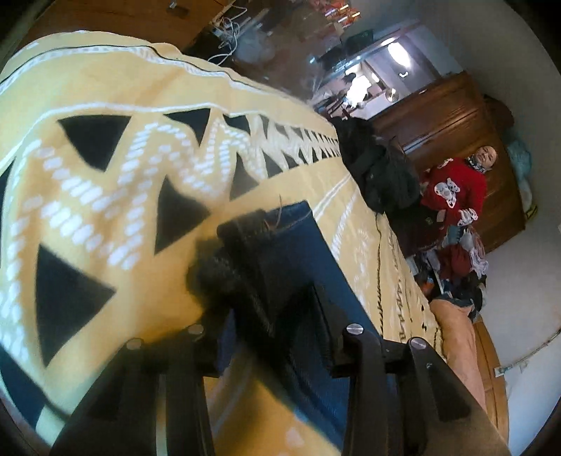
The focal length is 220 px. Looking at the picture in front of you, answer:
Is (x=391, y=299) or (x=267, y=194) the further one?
(x=391, y=299)

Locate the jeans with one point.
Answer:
(316, 253)

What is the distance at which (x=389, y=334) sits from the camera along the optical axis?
375mm

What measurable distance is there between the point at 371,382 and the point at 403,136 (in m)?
2.310

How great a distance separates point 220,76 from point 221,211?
0.184 metres

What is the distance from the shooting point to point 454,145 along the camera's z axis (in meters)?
1.510

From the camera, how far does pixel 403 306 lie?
2.151ft

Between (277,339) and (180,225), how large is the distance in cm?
8.0

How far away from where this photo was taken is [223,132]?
0.162m

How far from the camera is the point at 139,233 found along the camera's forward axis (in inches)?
3.32

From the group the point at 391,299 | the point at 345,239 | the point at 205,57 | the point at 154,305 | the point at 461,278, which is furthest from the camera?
the point at 461,278

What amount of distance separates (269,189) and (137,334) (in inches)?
6.52

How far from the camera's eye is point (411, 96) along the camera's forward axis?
159.7 centimetres

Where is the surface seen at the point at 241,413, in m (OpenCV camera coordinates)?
(-0.021, 0.095, 0.086)

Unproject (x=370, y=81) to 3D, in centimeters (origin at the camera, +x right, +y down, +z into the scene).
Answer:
(179.3, -307.2, 322.9)

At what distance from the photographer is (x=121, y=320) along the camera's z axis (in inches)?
2.63

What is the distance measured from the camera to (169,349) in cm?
6.3

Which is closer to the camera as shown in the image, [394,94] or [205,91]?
[205,91]

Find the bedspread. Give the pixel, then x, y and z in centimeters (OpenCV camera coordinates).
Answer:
(105,175), at (-7.7, -2.6, 7.0)

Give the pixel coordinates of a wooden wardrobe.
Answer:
(456, 112)
